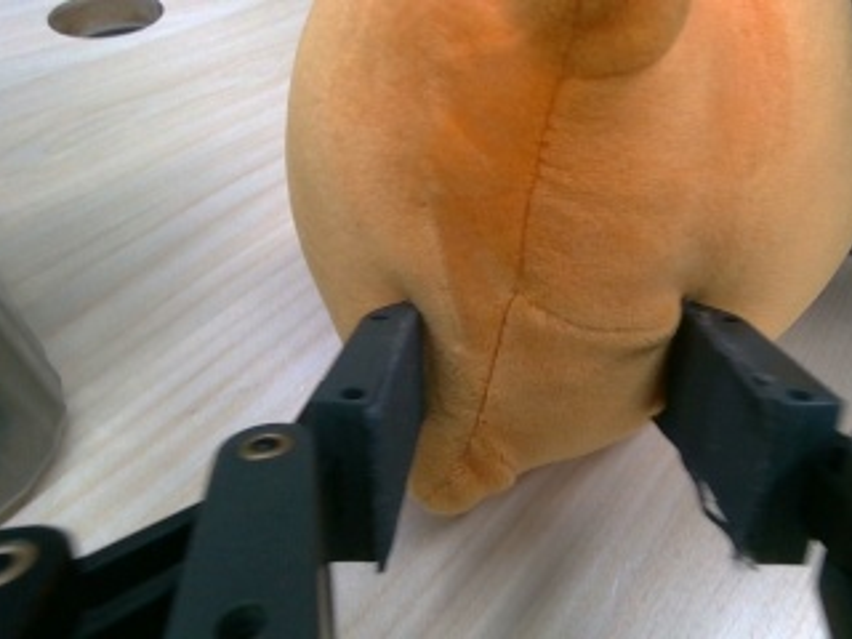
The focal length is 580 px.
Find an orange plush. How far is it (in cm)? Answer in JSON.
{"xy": [573, 163], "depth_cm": 8.9}
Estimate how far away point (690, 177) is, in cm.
9.3
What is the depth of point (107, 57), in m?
0.25
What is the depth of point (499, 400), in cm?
9.3
